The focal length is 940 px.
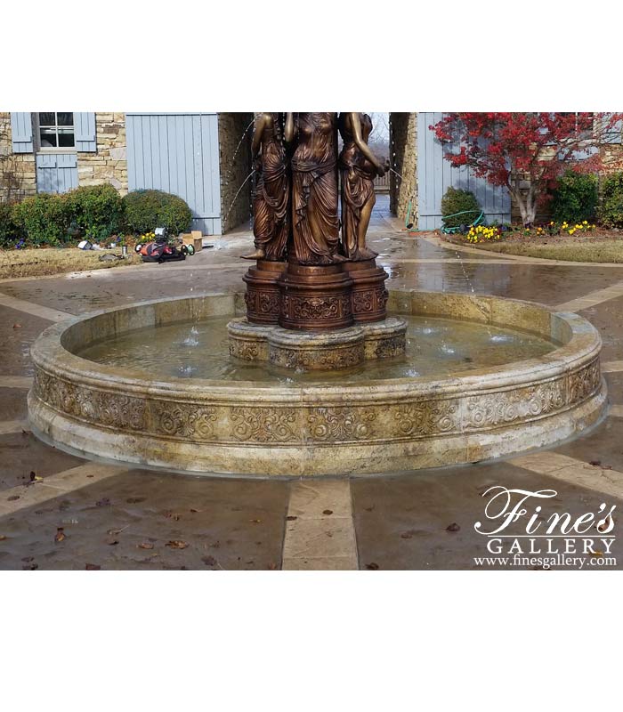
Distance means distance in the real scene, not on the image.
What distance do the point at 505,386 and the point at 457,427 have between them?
0.45 metres

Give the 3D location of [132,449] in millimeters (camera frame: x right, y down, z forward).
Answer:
(-1240, 643, 6469)

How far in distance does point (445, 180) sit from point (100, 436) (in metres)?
15.6

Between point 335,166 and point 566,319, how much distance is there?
8.22 feet

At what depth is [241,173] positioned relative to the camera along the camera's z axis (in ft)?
79.1

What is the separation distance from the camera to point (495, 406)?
643cm

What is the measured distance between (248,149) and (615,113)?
1001cm

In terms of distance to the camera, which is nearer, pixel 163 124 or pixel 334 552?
pixel 334 552

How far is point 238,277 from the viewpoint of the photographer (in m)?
15.2

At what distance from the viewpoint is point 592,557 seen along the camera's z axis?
4891 mm

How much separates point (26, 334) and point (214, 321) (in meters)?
2.39

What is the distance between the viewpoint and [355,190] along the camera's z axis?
26.6ft

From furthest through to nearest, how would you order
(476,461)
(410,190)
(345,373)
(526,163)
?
(410,190), (526,163), (345,373), (476,461)

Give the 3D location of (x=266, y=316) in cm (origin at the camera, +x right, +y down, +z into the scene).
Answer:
(-40, -35, 829)

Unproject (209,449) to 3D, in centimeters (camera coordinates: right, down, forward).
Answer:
(-68, 62, 628)

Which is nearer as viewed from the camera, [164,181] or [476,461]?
[476,461]

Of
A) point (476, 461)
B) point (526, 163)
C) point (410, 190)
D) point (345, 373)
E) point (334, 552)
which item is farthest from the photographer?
point (410, 190)

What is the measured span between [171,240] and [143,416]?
42.7 ft

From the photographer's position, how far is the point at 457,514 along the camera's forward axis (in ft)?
18.0

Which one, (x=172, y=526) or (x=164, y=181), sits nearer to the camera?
(x=172, y=526)

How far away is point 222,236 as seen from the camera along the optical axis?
20672 millimetres

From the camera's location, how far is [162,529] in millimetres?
5371

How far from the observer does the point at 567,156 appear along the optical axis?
63.1ft
